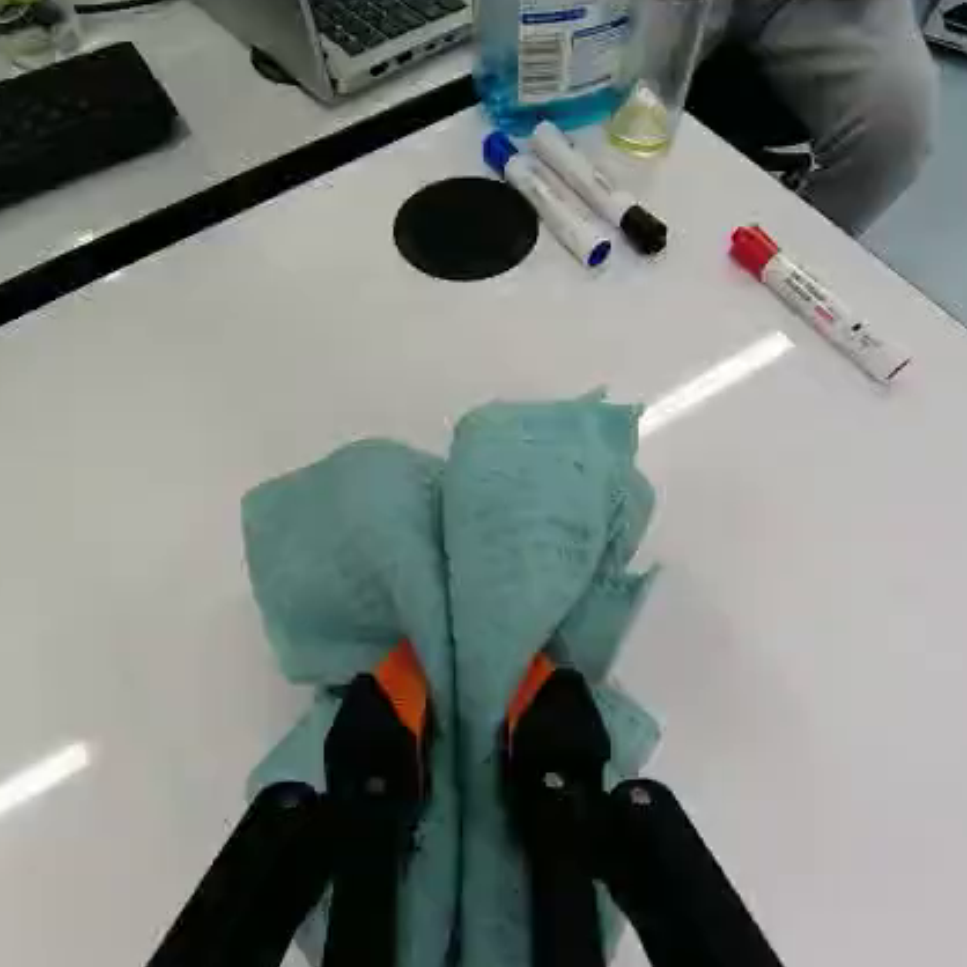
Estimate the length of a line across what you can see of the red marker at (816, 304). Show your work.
Physical size ≈ 12.0 cm
Endpoints: (734, 232), (893, 373)
Size in the image = sqrt((893 - 734)^2 + (373 - 232)^2) = 213 px
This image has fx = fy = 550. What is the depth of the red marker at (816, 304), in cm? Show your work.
Distance from the camera = focal length * physical size / size in the image = 550 * 12.0 / 213 = 31.0 cm
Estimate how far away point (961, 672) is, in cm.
24.2
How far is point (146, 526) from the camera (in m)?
0.276
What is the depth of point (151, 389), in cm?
30.6
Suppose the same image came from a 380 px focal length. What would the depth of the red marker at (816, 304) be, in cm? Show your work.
Distance from the camera = focal length * physical size / size in the image = 380 * 12.0 / 213 = 21.4 cm
